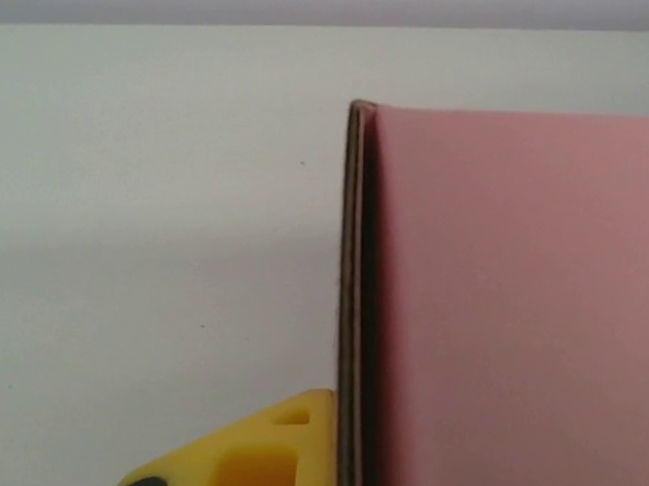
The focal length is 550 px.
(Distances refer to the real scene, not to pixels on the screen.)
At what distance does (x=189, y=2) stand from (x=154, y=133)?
0.166 m

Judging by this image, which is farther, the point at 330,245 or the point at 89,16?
the point at 89,16

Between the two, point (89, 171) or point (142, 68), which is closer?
point (89, 171)

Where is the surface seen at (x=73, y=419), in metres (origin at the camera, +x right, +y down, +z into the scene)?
(-0.095, 0.067, 0.219)

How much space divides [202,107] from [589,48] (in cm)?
37.5

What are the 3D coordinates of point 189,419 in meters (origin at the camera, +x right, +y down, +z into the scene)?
(-0.053, 0.069, 0.224)

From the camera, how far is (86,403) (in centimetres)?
22.3

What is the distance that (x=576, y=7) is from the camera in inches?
20.99

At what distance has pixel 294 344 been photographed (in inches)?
9.92

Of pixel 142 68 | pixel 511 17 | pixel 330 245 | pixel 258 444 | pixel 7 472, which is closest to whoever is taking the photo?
pixel 258 444

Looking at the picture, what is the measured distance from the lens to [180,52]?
1.304 feet

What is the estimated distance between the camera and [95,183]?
301 millimetres

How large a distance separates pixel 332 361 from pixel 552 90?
0.318 metres

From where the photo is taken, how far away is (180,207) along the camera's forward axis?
298 millimetres

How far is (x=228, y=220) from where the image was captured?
11.68 inches

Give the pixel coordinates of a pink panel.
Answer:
[589, 327]

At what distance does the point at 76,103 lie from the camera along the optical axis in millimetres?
343

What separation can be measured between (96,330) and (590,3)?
0.546 meters
